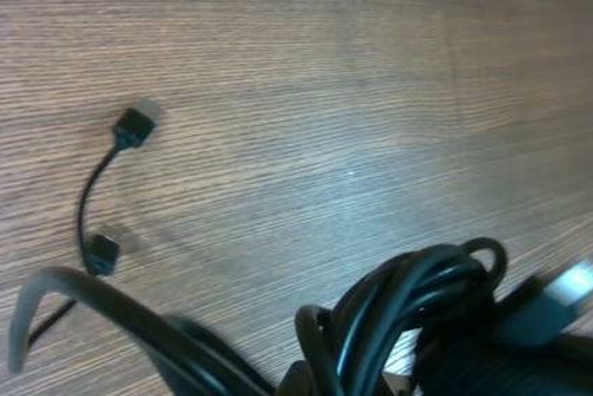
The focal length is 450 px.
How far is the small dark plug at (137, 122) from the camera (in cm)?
23.7
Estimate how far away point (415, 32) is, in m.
0.337
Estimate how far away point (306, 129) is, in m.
0.284
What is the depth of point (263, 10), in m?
0.268
